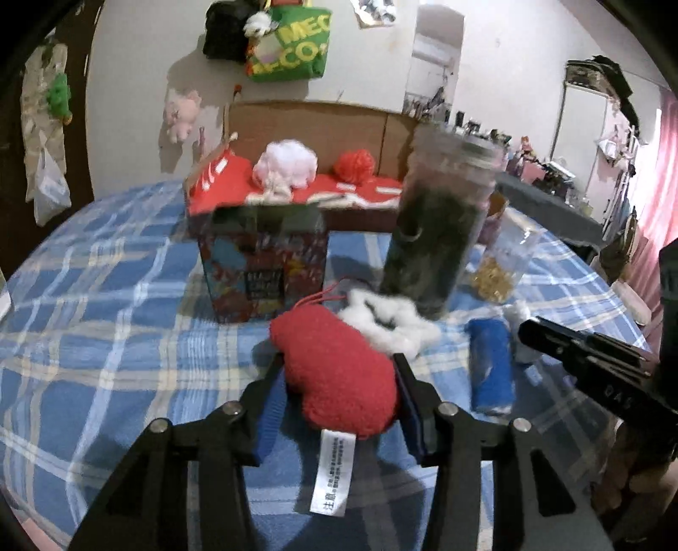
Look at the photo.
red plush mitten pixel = x=339, y=373
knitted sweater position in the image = not in the image
